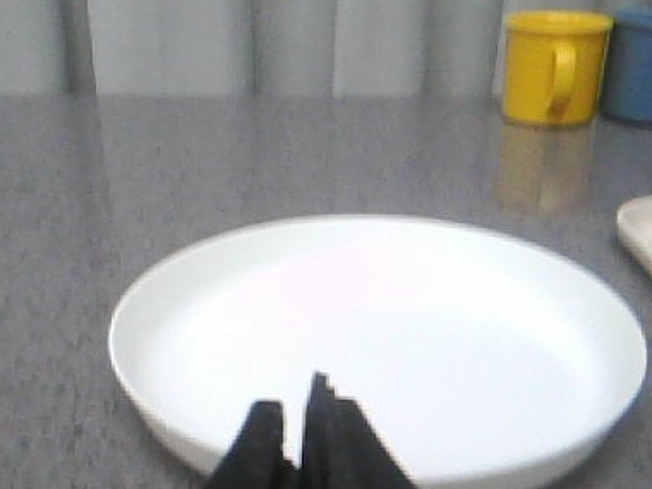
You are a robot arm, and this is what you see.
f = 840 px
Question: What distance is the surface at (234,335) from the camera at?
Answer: 32.8cm

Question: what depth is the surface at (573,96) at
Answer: 60.3cm

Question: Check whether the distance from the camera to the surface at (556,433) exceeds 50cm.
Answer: no

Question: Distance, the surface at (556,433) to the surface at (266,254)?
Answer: 15.7cm

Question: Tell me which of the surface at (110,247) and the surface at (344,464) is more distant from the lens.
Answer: the surface at (110,247)

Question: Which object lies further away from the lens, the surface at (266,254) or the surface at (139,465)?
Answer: the surface at (266,254)

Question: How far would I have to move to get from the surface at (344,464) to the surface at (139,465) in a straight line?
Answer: 17.3cm

